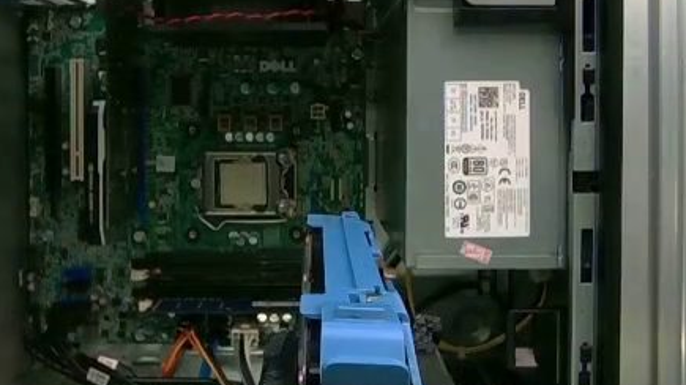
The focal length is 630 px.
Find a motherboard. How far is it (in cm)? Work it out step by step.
Pixel: (190, 141)
Edges: (31, 169), (365, 171)
Span in the image = sqrt((365 - 31)^2 + (171 - 169)^2) = 334 px
Actual span: about 24.1 cm
Distance from the camera = focal length * actual span / span in the image = 630 * 24.1 / 334 = 45.5 cm
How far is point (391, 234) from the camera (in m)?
0.367
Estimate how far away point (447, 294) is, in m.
0.461
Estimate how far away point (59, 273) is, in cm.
44.8
